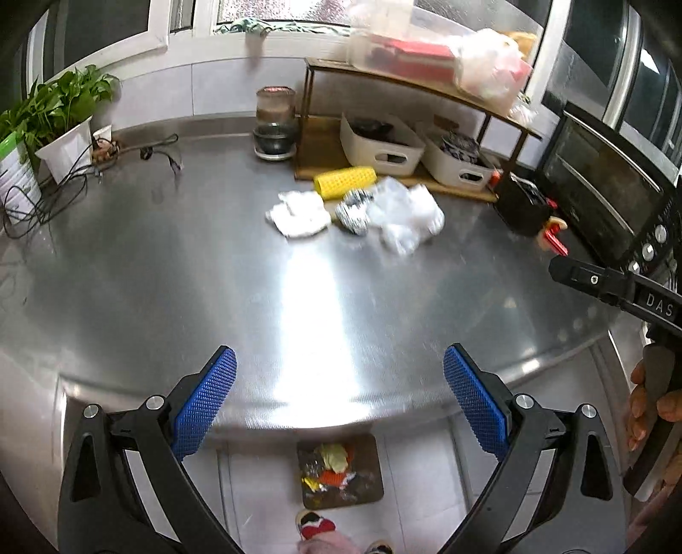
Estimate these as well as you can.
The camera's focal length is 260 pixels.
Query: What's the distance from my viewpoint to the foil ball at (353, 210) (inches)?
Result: 12.9 inches.
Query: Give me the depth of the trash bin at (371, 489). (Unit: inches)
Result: 19.1 inches.
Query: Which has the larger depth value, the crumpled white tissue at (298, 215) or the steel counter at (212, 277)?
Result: The crumpled white tissue.
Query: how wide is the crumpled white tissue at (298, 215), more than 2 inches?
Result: Yes.
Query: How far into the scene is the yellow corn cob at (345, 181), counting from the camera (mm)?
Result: 372 millimetres.
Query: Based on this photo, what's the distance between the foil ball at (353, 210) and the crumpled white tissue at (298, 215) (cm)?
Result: 7.1 centimetres.
